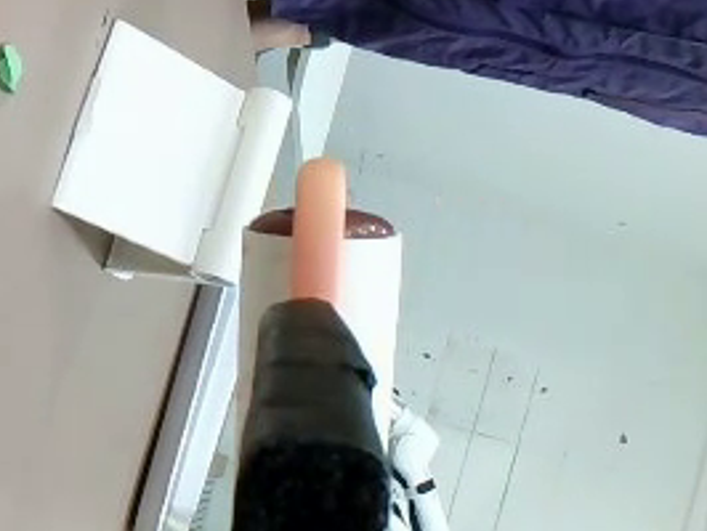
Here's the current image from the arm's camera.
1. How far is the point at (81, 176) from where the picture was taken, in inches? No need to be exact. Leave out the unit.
18
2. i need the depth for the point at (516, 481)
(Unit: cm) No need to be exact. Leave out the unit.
384
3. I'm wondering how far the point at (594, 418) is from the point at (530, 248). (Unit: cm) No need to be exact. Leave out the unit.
75
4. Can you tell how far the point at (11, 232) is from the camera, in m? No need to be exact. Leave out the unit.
0.40
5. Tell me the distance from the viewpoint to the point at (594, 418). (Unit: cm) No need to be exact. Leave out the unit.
388
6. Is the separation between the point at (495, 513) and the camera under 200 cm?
no
